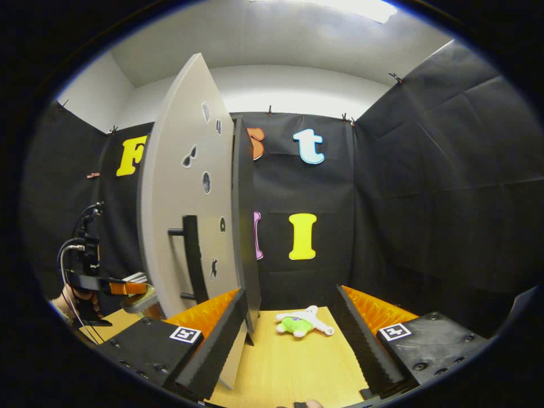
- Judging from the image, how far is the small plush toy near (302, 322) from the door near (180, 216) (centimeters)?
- ~65.1 centimeters
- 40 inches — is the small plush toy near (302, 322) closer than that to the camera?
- Yes
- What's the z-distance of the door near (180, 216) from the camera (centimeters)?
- ~22.2 centimeters
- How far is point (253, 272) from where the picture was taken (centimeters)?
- ~65.3 centimeters
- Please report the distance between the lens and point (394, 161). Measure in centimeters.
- ~69.5 centimeters
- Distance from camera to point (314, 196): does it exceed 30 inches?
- Yes
